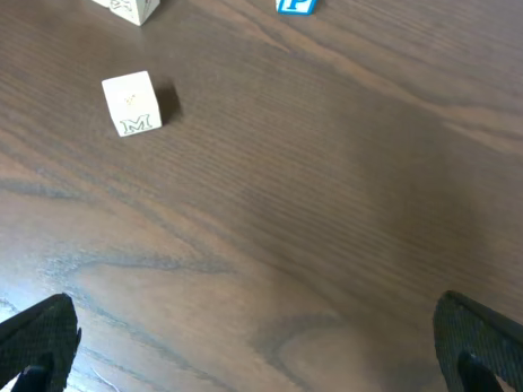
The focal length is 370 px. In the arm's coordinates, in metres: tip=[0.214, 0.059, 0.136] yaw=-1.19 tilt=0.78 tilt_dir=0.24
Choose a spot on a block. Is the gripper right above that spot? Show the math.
Block: at (129, 90)
Going straight down, the gripper lands at: (218, 317)
Gap right in the picture ≈ -0.066 m
Gap up in the picture ≈ 0.139 m
Picture right, in the arm's axes = (cos(yaw), sin(yaw)) = (cos(-1.19), sin(-1.19)) = (0.372, -0.928)
Picture up, in the arm's axes = (-sin(yaw), cos(yaw)) = (0.928, 0.372)
Move = gap right × picture right + gap up × picture up = -0.066 × (0.372, -0.928) + 0.139 × (0.928, 0.372) = (0.104, 0.113) m
New position = tip + move = (0.214, 0.059) + (0.104, 0.113) = (0.318, 0.172) m
Length of the move = √(0.104² + 0.113²) = 0.154 m
Lined up (within 0.02 m)? 0.154 ≥ 0.02, so no
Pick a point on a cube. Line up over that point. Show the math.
Cube: at (133, 3)
Going straight down, the gripper lands at: (218, 317)
Gap right in the picture ≈ -0.072 m
Gap up in the picture ≈ 0.215 m
Picture right, in the arm's axes = (cos(yaw), sin(yaw)) = (cos(-1.19), sin(-1.19)) = (0.372, -0.928)
Picture up, in the arm's axes = (-sin(yaw), cos(yaw)) = (0.928, 0.372)
Move = gap right × picture right + gap up × picture up = -0.072 × (0.372, -0.928) + 0.215 × (0.928, 0.372) = (0.173, 0.147) m
New position = tip + move = (0.214, 0.059) + (0.173, 0.147) = (0.387, 0.206) m
Length of the move = √(0.173² + 0.147²) = 0.227 m
Lined up before moving (within 0.02 m)? 0.227 ≥ 0.02, so no
